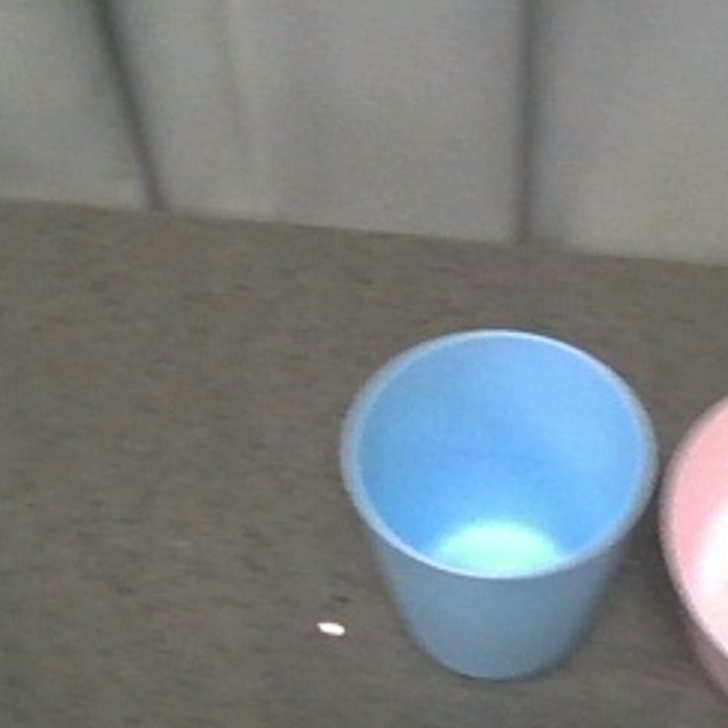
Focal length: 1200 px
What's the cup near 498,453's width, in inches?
3.0
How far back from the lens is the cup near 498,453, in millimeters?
351
